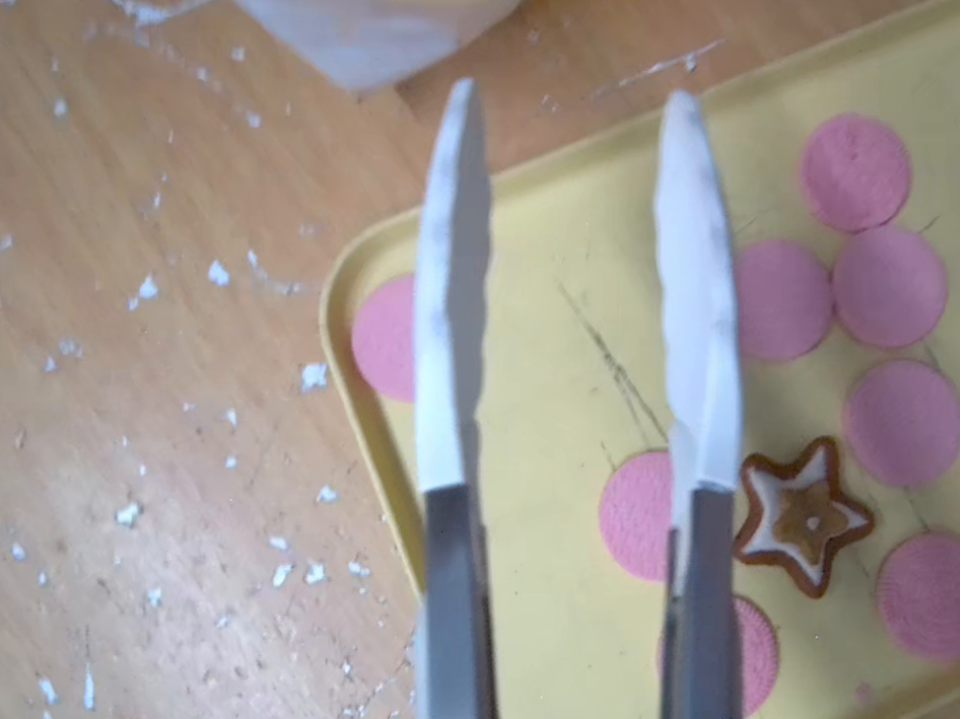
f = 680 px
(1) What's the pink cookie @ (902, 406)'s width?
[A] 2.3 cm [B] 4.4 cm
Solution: [B]
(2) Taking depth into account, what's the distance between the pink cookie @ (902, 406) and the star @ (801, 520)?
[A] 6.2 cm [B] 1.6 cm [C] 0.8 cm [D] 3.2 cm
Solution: [A]
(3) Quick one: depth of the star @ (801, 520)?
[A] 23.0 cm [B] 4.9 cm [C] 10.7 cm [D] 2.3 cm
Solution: [A]
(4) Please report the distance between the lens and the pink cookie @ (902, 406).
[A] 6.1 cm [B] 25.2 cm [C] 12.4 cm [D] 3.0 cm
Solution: [B]
